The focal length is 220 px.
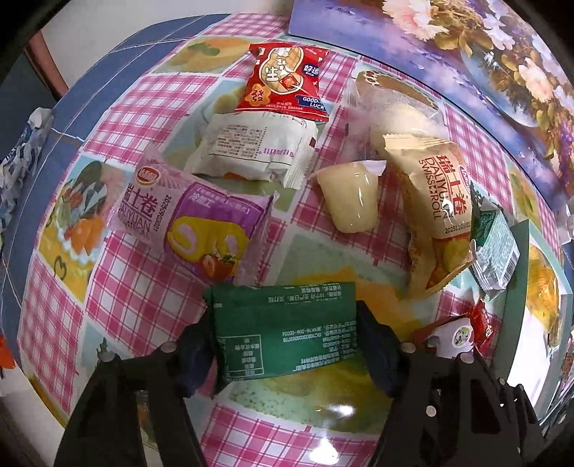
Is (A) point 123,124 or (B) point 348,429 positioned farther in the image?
(A) point 123,124

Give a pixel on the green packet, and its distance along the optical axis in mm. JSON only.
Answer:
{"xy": [283, 332], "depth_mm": 90}

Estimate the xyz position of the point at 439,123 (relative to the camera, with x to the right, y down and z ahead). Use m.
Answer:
(0.118, -0.094, 0.118)

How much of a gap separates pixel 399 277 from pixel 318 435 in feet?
0.40

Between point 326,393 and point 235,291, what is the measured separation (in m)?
0.09

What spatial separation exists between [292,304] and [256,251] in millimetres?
34

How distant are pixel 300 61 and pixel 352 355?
20.6 centimetres

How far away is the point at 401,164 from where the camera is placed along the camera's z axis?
0.10 meters

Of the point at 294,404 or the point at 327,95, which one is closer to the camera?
the point at 294,404

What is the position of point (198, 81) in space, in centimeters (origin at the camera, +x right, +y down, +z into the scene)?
(-9.3, -17.5, 17.0)

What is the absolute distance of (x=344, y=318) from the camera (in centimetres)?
10.0

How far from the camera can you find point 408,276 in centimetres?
13.4

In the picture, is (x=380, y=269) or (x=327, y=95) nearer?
(x=380, y=269)

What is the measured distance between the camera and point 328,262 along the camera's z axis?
0.13 metres

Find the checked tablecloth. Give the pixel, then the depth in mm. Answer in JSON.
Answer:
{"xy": [144, 295], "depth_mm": 122}

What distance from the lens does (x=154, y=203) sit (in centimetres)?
9.8

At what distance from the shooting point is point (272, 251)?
0.13m

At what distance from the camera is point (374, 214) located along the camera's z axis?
0.397ft

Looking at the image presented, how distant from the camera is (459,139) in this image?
172mm
